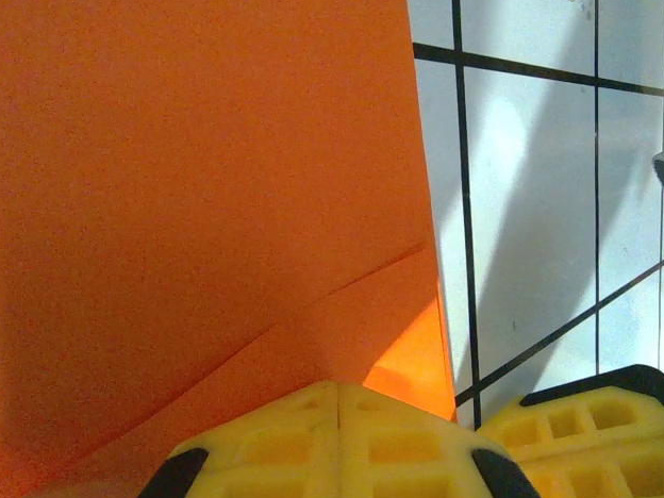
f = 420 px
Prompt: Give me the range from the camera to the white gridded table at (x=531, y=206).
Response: Around 5.9 in.

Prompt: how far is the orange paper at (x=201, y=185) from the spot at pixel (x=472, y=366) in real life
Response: approx 4.0 in

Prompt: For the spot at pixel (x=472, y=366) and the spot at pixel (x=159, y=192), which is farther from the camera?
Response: The spot at pixel (x=472, y=366) sits farther back.

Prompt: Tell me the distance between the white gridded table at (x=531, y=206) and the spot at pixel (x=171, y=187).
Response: It comes to 5.0 in.

